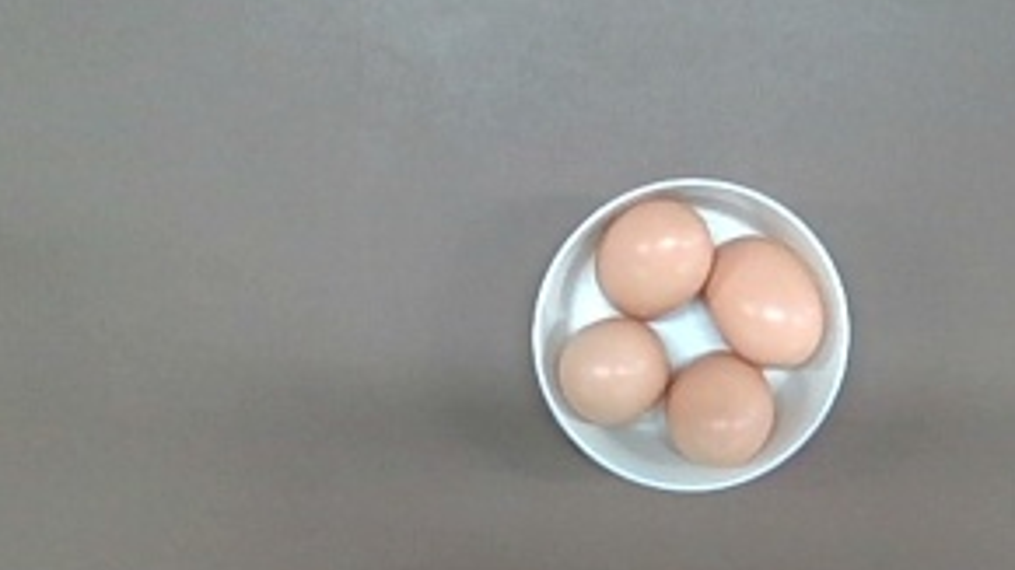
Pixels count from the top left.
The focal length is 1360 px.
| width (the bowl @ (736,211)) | 0.124 m |
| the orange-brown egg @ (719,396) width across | 0.042 m |
